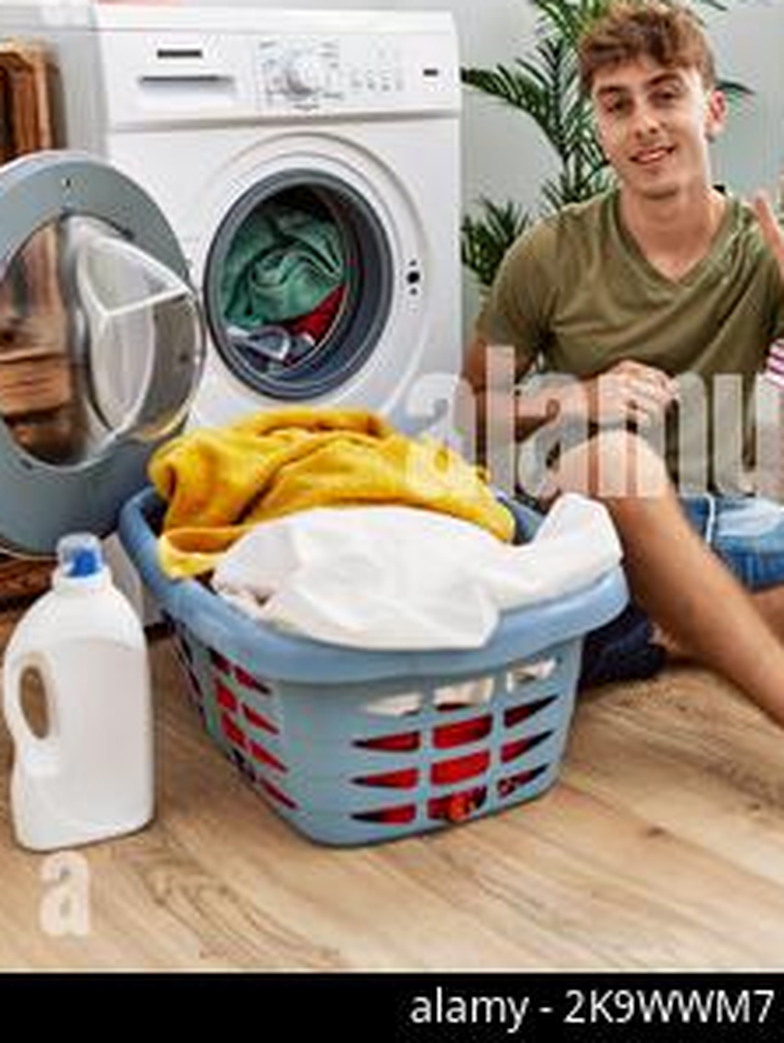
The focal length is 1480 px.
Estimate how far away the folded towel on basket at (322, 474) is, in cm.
160.4
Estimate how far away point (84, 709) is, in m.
1.49
